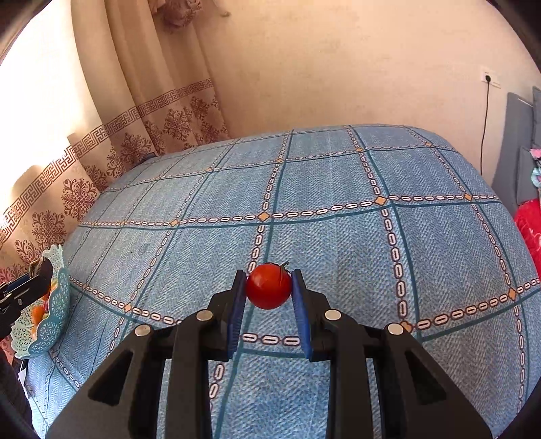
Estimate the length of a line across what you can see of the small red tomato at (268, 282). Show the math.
Physical span ≈ 2.8 cm
Endpoints: (268, 262), (268, 309)
Apparent span = 309 − 262 = 47 px
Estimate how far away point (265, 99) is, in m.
0.92
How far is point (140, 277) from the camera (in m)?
0.20
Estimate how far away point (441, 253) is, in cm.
13.3
